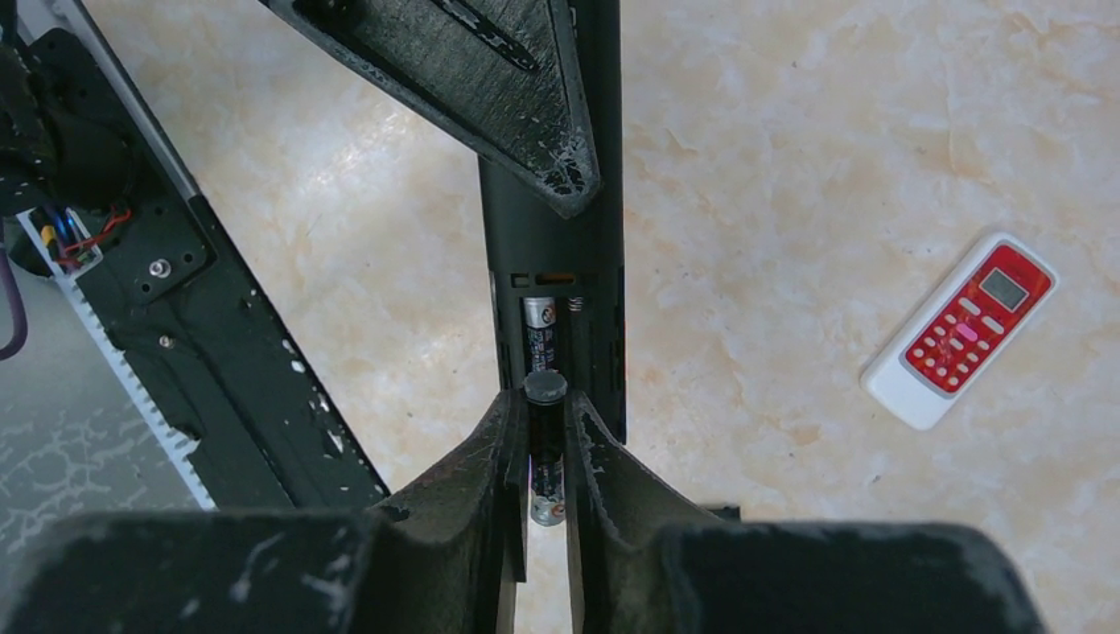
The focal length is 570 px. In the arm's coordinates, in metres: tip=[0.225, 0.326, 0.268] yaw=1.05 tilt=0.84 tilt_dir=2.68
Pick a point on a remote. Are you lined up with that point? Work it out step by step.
Remote: at (552, 251)
Where the gripper would land if lowered vertically: (545, 399)
Offset right in the picture ≈ 0.001 m
Offset up in the picture ≈ 0.039 m
Picture right, in the arm's axes = (cos(yaw), sin(yaw)) = (cos(1.05), sin(1.05)) = (0.498, 0.867)
Picture up, in the arm's axes = (-sin(yaw), cos(yaw)) = (-0.867, 0.498)
Move = offset right × picture right + offset up × picture up = 0.001 × (0.498, 0.867) + 0.039 × (-0.867, 0.498) = (-0.033, 0.020) m
Target = tip + move = (0.225, 0.326) + (-0.033, 0.020) = (0.192, 0.346) m
Length of the move = √((-0.033)² + 0.020²) = 0.039 m
Lined up (within 0.02 m)? 0.039 ≥ 0.02, so no
